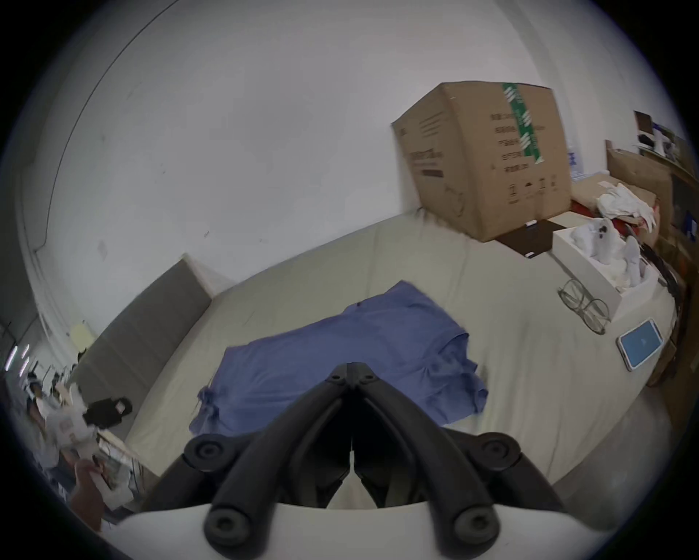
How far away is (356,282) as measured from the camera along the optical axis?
2.138 feet

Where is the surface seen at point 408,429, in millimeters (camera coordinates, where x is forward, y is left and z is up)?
(55, -19, -49)

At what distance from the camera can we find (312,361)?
1.428 feet

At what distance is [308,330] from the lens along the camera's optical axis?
53.6cm

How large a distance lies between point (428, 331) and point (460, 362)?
95 mm

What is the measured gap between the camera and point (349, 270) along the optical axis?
0.747 meters

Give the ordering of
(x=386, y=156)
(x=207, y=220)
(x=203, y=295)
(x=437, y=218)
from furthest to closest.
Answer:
(x=203, y=295)
(x=207, y=220)
(x=386, y=156)
(x=437, y=218)

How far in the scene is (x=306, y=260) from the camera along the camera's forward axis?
3.414 feet

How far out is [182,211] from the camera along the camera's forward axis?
100.4 cm

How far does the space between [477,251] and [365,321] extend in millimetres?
393

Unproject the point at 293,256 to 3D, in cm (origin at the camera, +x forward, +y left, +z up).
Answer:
(120.3, 33.6, 14.1)

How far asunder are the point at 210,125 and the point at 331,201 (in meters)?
0.867

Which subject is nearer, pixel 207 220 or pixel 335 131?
pixel 335 131

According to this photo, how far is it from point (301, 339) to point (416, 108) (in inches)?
33.73

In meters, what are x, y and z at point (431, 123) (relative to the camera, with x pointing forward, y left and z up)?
(0.521, -0.273, 0.519)

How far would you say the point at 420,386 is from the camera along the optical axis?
0.971 ft

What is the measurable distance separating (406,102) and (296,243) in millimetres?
1018

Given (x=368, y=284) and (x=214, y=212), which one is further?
(x=214, y=212)

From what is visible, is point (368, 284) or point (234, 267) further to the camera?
point (234, 267)

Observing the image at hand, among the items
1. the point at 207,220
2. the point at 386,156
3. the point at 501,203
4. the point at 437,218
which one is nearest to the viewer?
the point at 501,203

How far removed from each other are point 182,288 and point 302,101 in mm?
1278

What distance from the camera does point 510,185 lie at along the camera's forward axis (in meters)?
0.467

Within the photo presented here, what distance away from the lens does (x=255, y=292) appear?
3.124 ft
